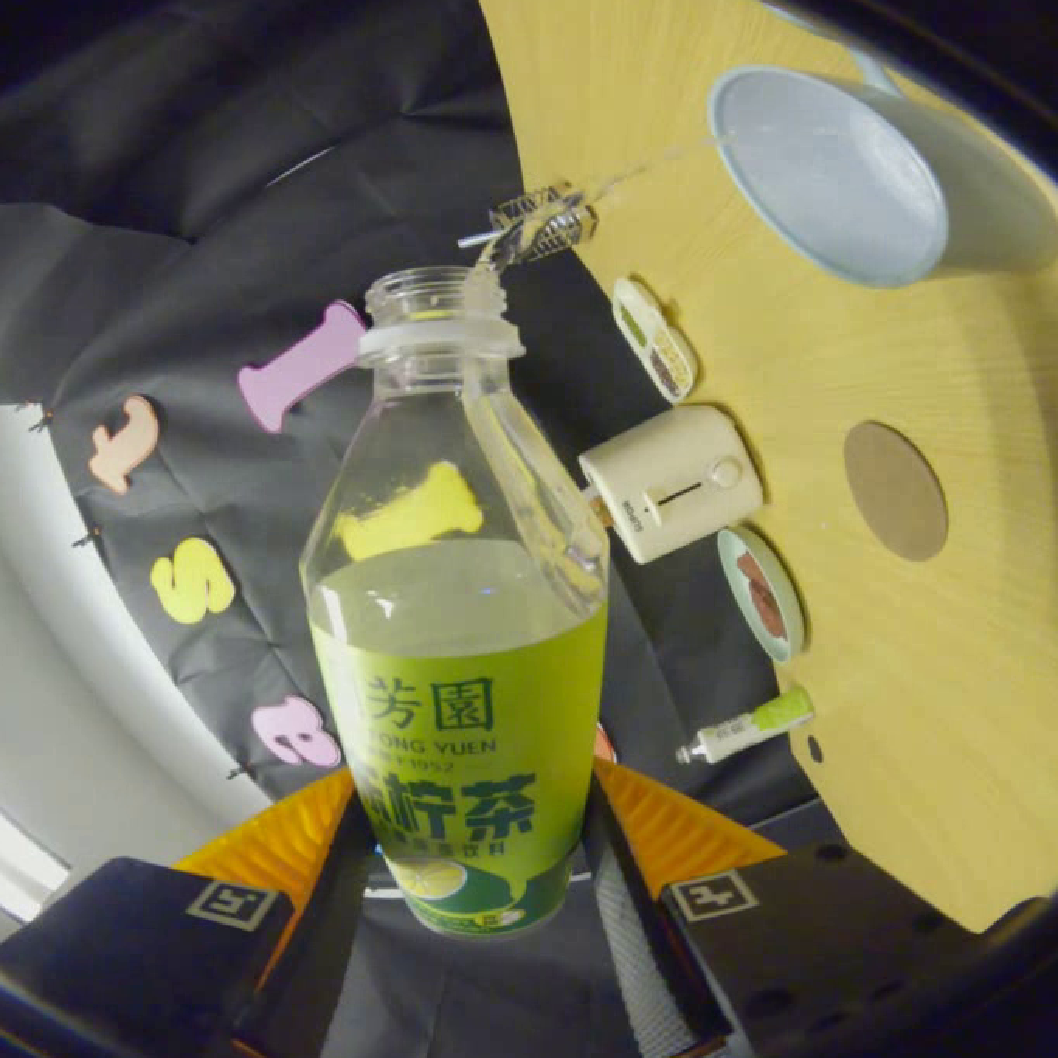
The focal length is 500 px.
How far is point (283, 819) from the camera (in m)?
0.094
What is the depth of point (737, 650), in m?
0.808
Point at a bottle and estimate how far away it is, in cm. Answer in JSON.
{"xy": [455, 562], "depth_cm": 8.0}
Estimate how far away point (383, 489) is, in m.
0.084
